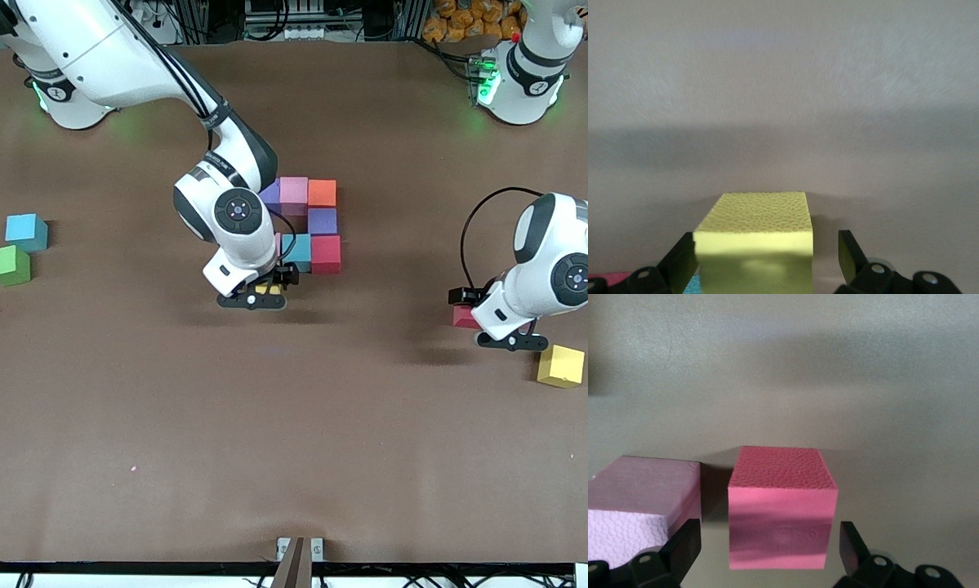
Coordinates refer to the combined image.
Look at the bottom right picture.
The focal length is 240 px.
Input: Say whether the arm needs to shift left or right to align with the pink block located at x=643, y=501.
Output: left
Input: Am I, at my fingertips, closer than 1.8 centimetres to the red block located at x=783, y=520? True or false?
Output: false
